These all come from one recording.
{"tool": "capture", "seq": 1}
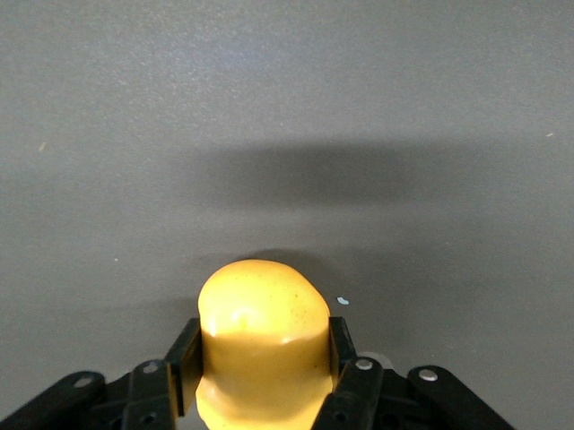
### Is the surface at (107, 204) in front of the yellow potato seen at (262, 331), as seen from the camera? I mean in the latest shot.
No.

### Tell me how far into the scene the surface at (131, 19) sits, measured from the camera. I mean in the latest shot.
Approx. 0.144 m.

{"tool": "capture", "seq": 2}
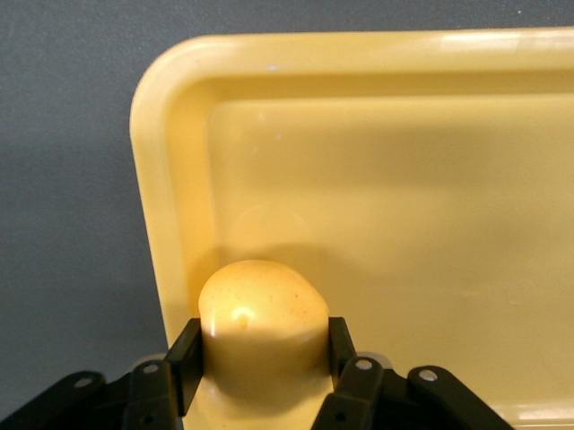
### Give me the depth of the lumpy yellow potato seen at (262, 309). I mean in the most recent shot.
Approx. 0.138 m.

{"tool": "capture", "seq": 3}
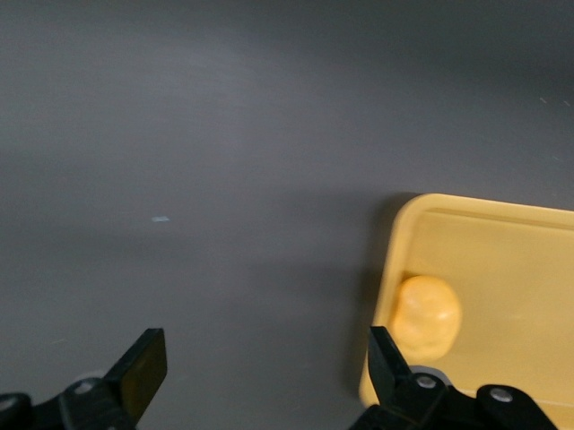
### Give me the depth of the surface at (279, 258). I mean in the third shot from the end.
Approx. 0.175 m.

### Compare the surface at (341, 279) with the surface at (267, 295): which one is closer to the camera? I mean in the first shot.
The surface at (267, 295).

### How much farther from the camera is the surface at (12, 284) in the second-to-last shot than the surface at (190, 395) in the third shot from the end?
0.062 m.

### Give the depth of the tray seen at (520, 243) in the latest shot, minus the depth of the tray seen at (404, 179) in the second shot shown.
0.195 m.

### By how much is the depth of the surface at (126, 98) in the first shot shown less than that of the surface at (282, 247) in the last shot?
0.232 m.

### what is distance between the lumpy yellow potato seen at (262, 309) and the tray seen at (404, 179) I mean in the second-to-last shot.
Approx. 0.096 m.

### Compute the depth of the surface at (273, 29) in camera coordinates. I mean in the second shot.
Approx. 0.154 m.

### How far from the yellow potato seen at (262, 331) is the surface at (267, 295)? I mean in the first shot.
Approx. 0.015 m.

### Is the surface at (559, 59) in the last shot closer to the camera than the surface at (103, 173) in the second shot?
No.

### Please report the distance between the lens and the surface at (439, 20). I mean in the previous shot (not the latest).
Approx. 0.153 m.

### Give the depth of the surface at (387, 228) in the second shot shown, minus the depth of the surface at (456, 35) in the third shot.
-0.144 m.

